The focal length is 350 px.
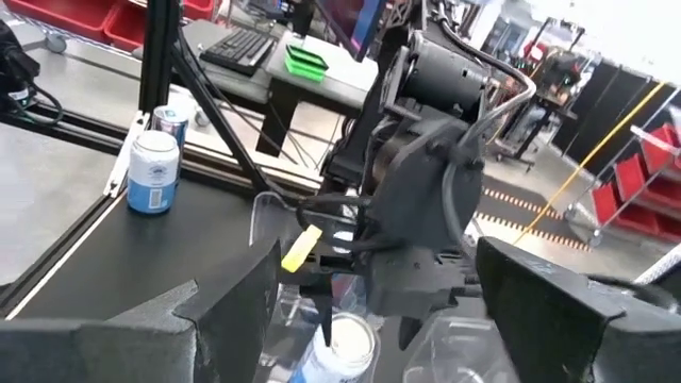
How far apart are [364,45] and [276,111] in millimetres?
311

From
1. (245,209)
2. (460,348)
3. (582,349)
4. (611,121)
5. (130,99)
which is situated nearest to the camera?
(582,349)

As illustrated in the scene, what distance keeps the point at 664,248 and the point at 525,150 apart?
1.884 m

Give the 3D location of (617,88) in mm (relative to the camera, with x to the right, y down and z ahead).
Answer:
(3491, -1340, 4401)

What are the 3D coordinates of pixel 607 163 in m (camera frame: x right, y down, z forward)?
(2.930, -0.335, 3.846)

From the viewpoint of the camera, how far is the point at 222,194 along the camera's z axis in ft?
2.201

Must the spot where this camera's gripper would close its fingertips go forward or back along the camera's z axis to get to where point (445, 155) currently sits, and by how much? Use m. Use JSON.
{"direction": "forward", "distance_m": 0.093}

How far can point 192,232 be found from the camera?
0.563m

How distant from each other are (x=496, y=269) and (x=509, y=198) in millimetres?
3938

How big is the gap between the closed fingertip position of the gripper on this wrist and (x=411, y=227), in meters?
0.114

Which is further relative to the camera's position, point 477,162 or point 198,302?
point 477,162

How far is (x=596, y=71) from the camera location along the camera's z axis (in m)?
4.697

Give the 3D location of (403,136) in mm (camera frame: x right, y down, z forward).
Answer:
(41, -40, 243)

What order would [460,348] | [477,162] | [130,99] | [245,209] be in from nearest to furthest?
[477,162], [460,348], [245,209], [130,99]

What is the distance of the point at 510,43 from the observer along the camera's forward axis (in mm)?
5147

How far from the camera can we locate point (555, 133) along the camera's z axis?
207.03 inches

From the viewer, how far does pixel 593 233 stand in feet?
11.746

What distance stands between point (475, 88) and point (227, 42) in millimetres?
1101

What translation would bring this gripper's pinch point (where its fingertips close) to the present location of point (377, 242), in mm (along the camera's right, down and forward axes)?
(13, 18, 151)

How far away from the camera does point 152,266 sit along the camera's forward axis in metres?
0.484

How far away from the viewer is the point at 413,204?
211mm

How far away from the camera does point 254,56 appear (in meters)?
1.103

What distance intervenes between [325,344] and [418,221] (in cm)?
19.1

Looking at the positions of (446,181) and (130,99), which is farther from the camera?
(130,99)

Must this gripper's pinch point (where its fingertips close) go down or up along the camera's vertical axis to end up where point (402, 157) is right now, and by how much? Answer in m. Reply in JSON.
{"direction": "up", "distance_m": 0.039}

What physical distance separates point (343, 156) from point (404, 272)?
42.3cm

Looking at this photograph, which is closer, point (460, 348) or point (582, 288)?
point (582, 288)
